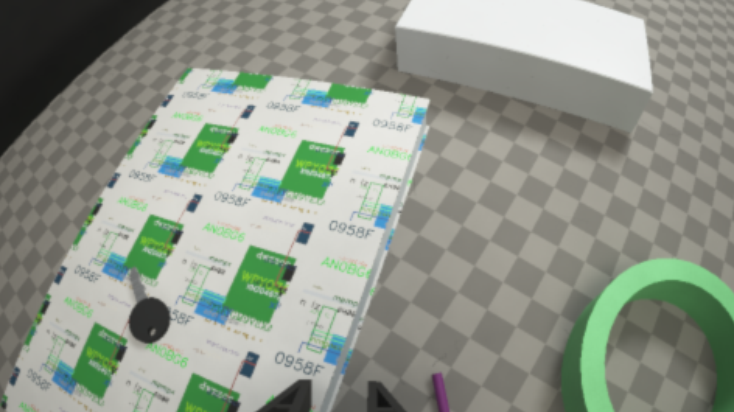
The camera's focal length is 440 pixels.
In this photo, of the box at (527, 47) and the key at (146, 313), the one closer to the camera is the key.
Relative to the camera, the surface at (260, 50) is deeper than the surface at (569, 345) by 12.8 centimeters.
The range from the camera to the book at (230, 268) is 18.1 centimeters.
